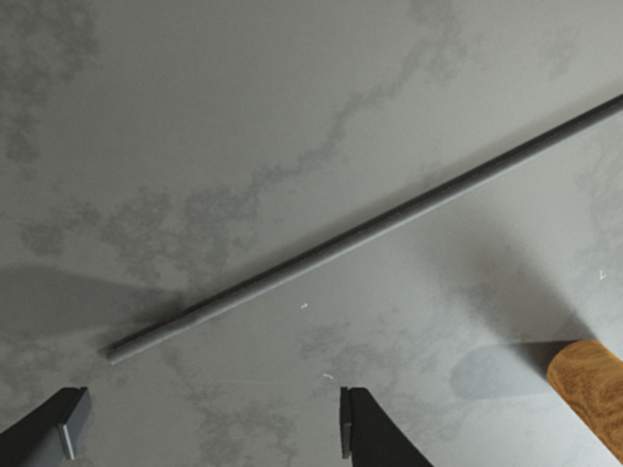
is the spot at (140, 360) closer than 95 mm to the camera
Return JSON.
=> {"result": false}
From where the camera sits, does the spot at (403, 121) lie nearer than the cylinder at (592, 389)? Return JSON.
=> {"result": true}
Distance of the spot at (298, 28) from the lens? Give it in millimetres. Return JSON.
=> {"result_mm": 154}
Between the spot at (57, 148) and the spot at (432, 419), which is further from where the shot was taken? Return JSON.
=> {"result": "spot at (432, 419)"}
